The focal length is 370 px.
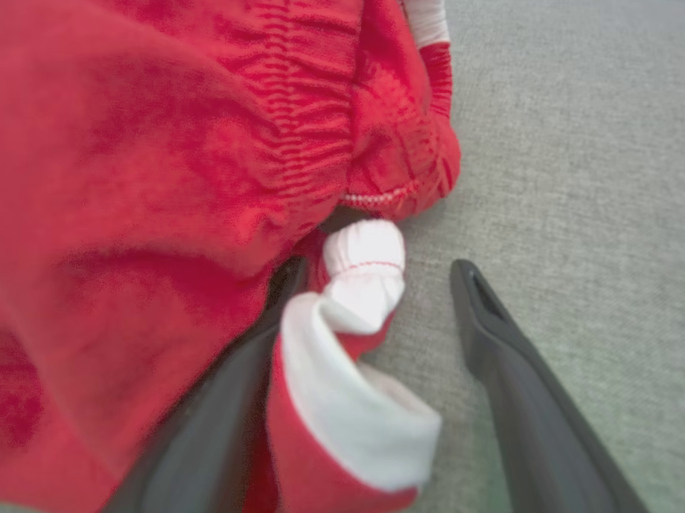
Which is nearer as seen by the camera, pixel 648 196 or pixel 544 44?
pixel 648 196

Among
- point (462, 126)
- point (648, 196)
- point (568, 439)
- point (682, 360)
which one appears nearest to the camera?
point (568, 439)

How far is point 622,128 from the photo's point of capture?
119 mm

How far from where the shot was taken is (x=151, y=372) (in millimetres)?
70

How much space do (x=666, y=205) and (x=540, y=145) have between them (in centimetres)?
4.3

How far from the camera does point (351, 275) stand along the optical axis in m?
0.084

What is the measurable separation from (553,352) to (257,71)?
0.300 ft

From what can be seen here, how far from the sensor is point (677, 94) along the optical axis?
127mm

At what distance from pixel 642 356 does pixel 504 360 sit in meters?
0.041

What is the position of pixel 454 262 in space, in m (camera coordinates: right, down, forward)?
(0.031, 0.001, 0.096)

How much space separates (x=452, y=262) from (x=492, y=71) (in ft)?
0.335

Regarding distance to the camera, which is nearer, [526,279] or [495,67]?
[526,279]

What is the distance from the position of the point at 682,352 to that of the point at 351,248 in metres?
0.085

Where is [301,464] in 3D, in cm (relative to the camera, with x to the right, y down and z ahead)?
(-0.7, 3.5, 6.3)

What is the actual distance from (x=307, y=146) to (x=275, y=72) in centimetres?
1.6

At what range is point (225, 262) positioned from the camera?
7.3 cm

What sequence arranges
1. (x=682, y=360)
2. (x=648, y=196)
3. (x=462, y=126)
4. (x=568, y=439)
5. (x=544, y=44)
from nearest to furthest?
(x=568, y=439) < (x=682, y=360) < (x=648, y=196) < (x=462, y=126) < (x=544, y=44)

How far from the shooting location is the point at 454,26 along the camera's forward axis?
6.97 inches

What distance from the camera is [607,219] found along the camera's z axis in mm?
100

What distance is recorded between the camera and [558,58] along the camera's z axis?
149 millimetres

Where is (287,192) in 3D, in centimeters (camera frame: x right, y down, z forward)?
(-1.1, -1.3, 7.3)

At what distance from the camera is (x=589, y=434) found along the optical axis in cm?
5.7
